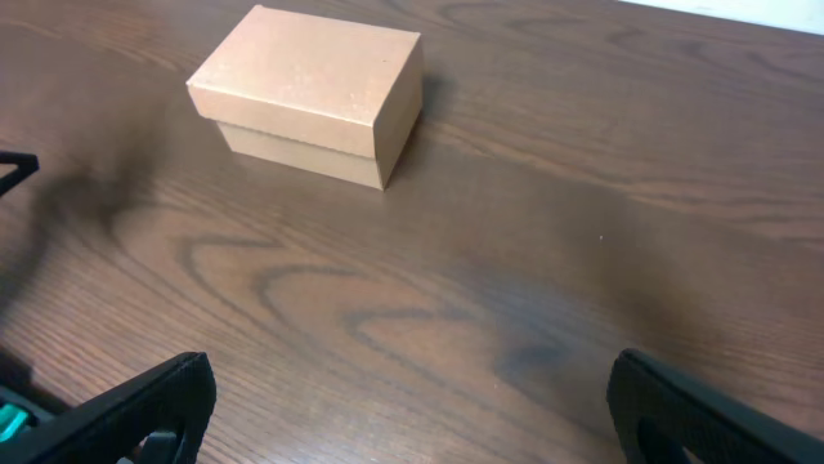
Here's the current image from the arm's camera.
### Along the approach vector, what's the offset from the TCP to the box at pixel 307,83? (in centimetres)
Around 33.8 cm to go.

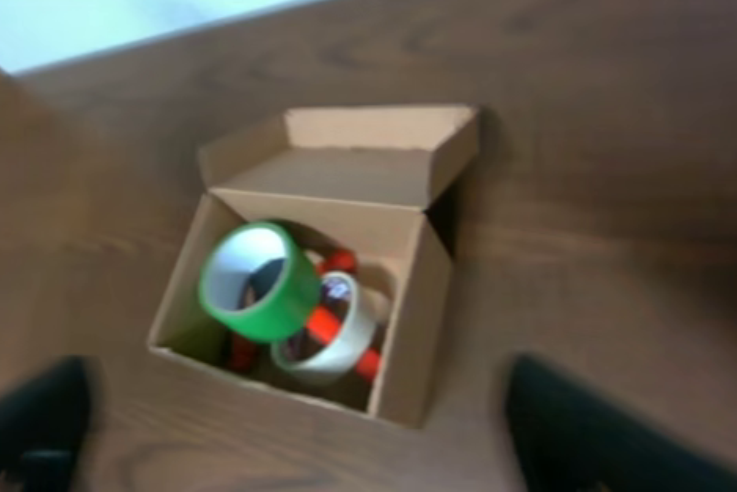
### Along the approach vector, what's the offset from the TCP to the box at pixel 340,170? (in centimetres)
Around 33.7 cm to go.

